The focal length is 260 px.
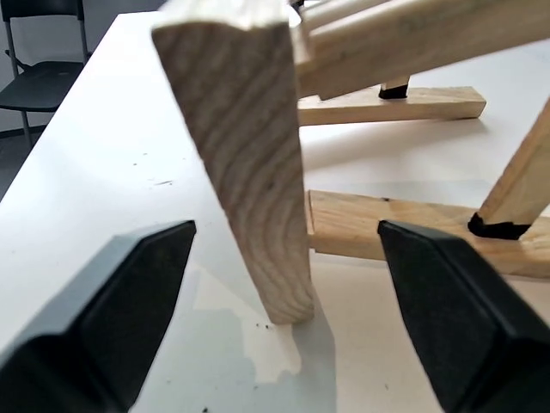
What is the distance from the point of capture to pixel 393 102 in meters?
0.254

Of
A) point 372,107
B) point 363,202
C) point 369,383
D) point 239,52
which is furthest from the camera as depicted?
point 372,107

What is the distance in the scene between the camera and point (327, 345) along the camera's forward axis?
0.134m

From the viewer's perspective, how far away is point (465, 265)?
2.38 inches

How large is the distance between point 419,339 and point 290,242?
1.90 inches

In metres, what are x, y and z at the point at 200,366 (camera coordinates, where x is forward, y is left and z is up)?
(0.129, 0.038, -0.072)

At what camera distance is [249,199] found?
8.0 cm

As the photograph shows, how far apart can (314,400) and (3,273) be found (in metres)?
0.200

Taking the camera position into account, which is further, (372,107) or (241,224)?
(372,107)

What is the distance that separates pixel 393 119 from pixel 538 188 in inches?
6.48

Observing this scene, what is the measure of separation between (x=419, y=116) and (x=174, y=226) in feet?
0.900

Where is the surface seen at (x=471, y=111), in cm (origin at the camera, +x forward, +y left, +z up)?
(27.1, -20.1, 11.3)

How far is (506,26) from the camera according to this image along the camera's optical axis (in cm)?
9.6

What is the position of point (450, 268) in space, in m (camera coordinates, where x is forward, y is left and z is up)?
(0.061, -0.040, -0.011)

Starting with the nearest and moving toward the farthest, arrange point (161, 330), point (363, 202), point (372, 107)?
point (161, 330) < point (363, 202) < point (372, 107)

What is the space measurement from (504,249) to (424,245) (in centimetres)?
11.0

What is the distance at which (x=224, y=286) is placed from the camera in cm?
15.7

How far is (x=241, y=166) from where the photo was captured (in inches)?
2.84

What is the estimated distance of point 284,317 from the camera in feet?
0.447

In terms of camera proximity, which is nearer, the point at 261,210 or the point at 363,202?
the point at 261,210

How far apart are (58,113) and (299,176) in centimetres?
35.9

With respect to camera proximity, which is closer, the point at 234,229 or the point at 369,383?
the point at 234,229

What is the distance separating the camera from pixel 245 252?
0.097 meters
